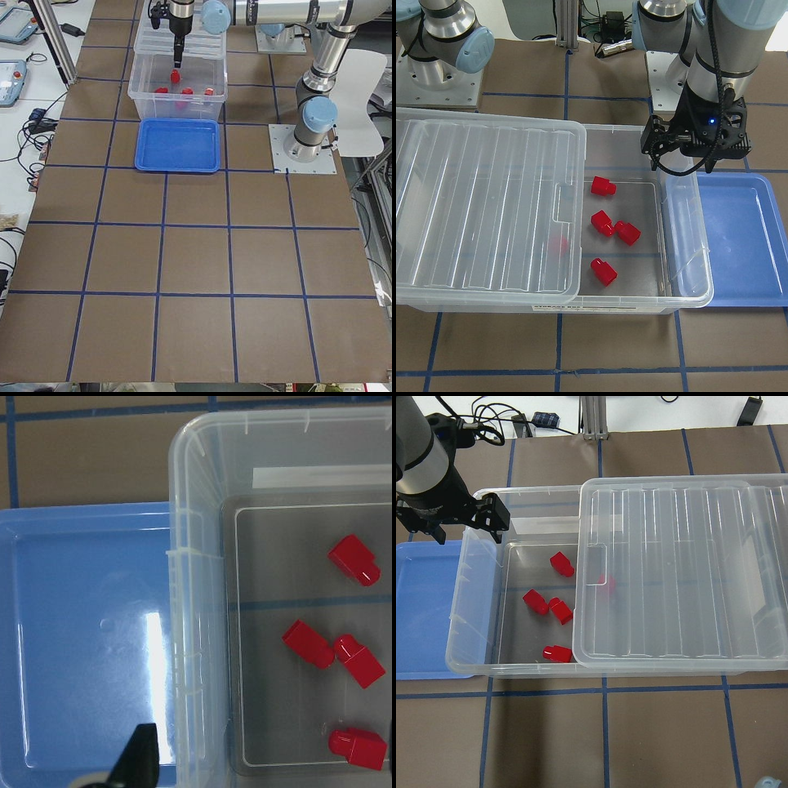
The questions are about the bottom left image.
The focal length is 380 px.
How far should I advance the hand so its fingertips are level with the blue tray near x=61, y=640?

27.1 centimetres

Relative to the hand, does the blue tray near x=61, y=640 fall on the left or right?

left

